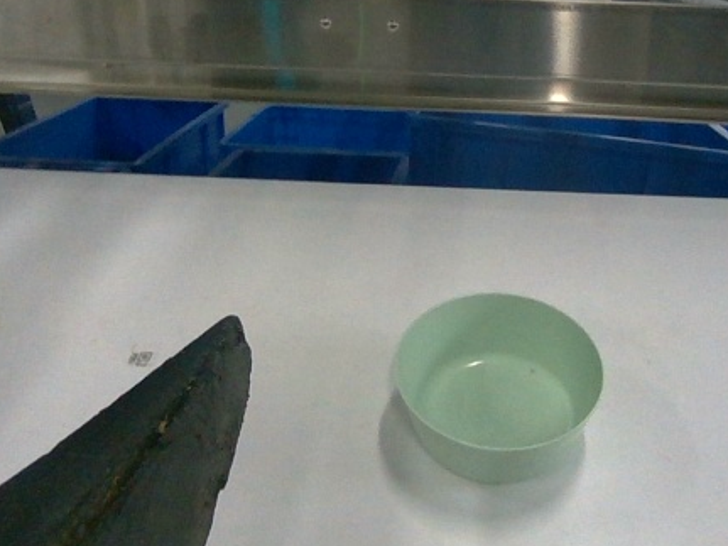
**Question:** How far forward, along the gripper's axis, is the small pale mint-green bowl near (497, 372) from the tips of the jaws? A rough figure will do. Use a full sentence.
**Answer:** The gripper's remaining advance to be level with the small pale mint-green bowl near (497, 372) is 24 cm.

